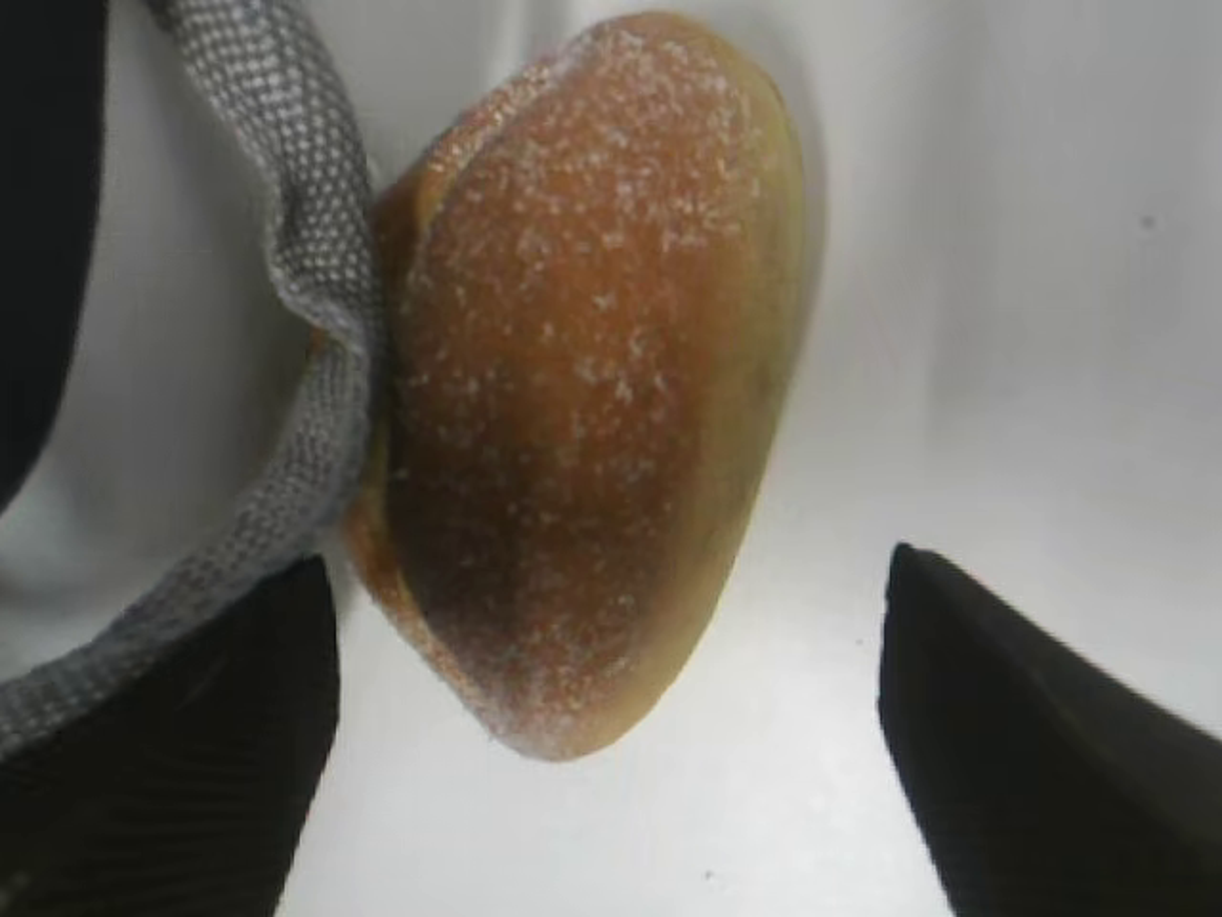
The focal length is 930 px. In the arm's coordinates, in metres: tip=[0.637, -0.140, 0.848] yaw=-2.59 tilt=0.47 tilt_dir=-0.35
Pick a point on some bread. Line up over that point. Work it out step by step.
Bread: at (573, 383)
Going straight down, the gripper lands at: (629, 598)
Error right in the picture: about -0.006 m
Error up in the picture: about 0.031 m
Picture right, in the arm's axes = (cos(yaw), sin(yaw)) = (cos(-2.59), sin(-2.59)) = (-0.852, -0.524)
Picture up, in the arm's axes = (-sin(yaw), cos(yaw)) = (0.524, -0.852)
Move = error right * picture right + error up * picture up = -0.006 * (-0.852, -0.524) + 0.031 * (0.524, -0.852) = (0.021, -0.023) m
New position = tip + move = (0.637, -0.140) + (0.021, -0.023) = (0.658, -0.163) m
Length of the move = sqrt(0.021^2 + (-0.023)^2) = 0.031 m
Lined up to begin with (within 0.02 m)? 0.031 >= 0.02, so no
